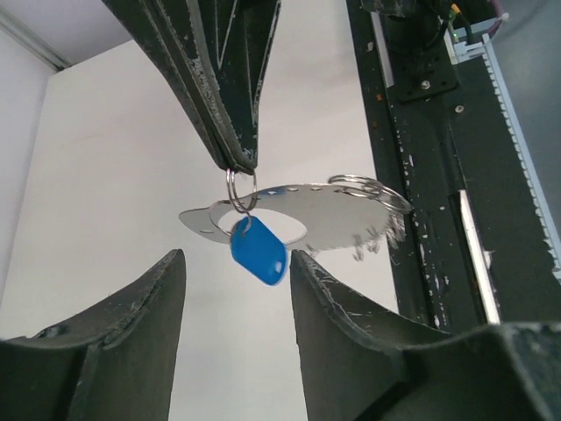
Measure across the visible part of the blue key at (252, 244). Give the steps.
Physical size ≈ 3.0 cm
Edges: (235, 227), (282, 275)
Size in the image = √((282 - 235)² + (275 - 227)²) = 67 px
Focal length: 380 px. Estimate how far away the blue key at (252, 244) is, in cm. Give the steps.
Depth = focal length · physical size / size in the image = 380 · 3.0 / 67 = 17.0 cm
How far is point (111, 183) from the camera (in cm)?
69.5
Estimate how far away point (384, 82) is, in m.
0.537
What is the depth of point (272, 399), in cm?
45.0
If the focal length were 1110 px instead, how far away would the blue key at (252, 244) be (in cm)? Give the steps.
Depth = focal length · physical size / size in the image = 1110 · 3.0 / 67 = 49.7 cm
